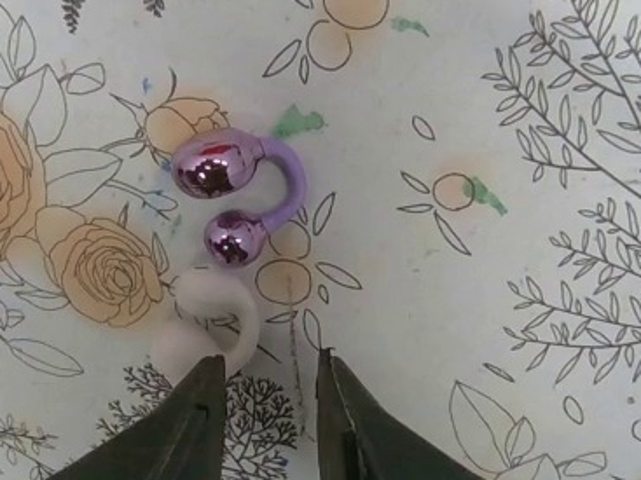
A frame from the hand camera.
How far off is the spot at column 336, row 334 from whoever took this picture? Answer in meters. No need to be exact.
0.16 metres or so.
how far away is the spot at column 62, row 144 from the camera in this shot
Answer in meters. No need to be exact.
It's about 0.15 metres away.
From the camera's viewpoint, is the spot at column 570, row 411 closer in than the spot at column 512, row 9? Reply YES or NO.
NO.
Guess how far the spot at column 21, row 238 is from the lens. Answer in meters. No need to be exact.
Depth: 0.16 metres.
What distance is there between the spot at column 442, row 91 and the spot at column 336, row 334? Answer in meters. No need to be exact.
That's roughly 0.06 metres.
